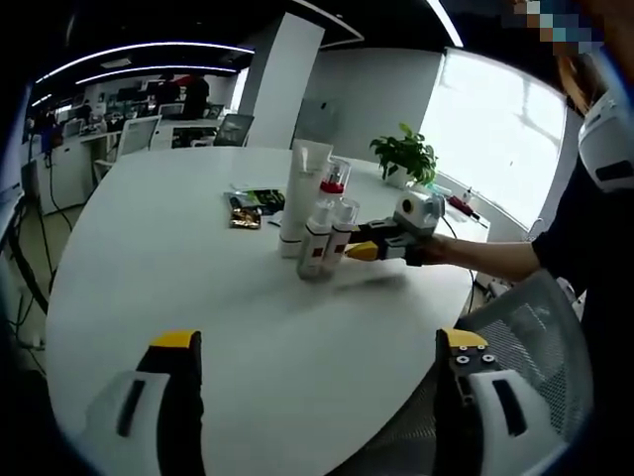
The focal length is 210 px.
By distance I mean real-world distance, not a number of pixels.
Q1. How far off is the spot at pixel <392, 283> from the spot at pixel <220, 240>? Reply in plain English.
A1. As the crow flies, the spot at pixel <220, 240> to the spot at pixel <392, 283> is 31.3 cm.

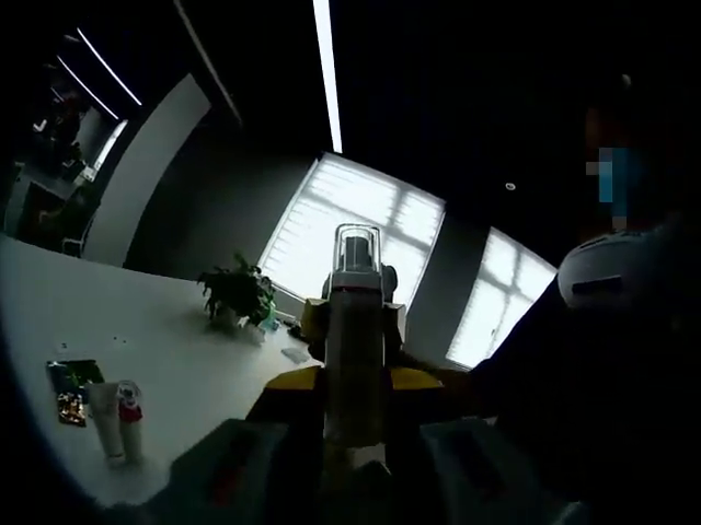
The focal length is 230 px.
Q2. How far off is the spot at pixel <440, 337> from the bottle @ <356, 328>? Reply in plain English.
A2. As the crow flies, the bottle @ <356, 328> to the spot at pixel <440, 337> is 262.9 cm.

